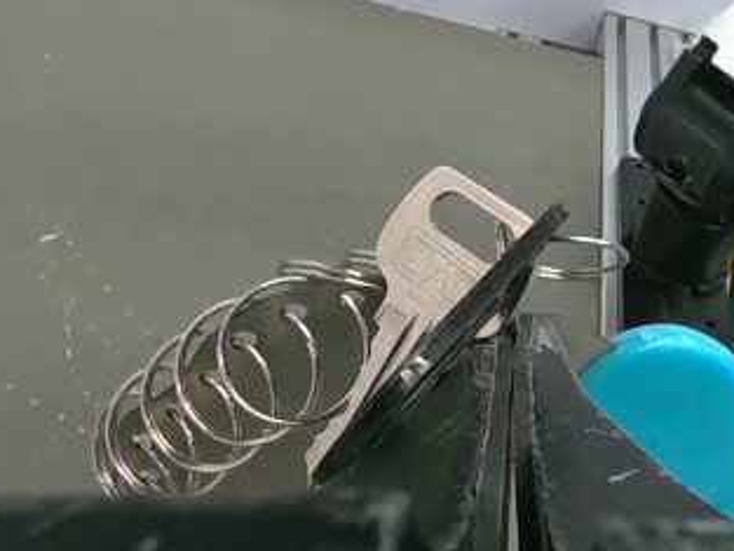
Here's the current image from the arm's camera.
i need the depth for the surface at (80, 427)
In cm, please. 45.1 centimeters
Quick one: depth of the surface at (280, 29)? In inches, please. 27.6 inches
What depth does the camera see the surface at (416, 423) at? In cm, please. 10.0 centimeters
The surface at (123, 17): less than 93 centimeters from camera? yes
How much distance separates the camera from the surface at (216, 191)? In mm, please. 572 millimeters
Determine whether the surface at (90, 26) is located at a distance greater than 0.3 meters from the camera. yes
